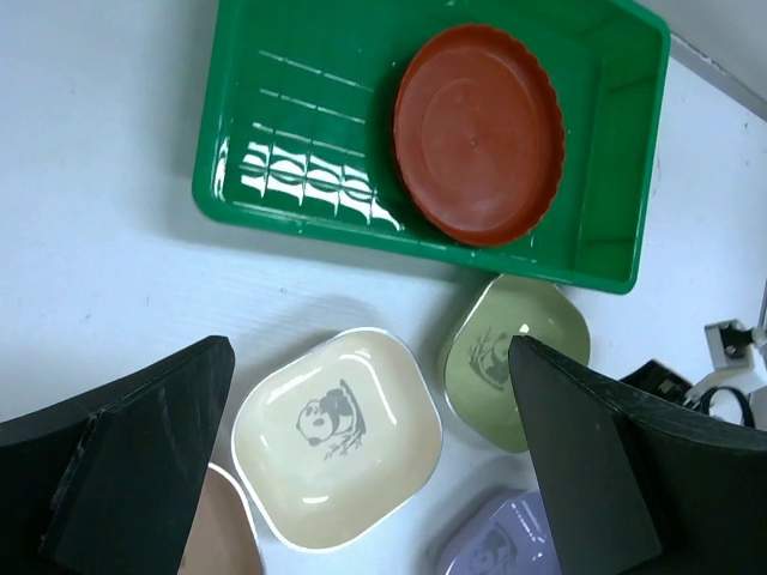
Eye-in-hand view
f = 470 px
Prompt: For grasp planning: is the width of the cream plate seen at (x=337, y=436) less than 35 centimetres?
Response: yes

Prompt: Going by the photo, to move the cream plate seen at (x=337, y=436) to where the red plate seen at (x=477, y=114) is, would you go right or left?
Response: right

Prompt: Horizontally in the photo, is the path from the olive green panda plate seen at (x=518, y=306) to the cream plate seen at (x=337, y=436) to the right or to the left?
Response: left

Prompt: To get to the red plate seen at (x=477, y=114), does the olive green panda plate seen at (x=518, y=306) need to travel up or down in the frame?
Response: up

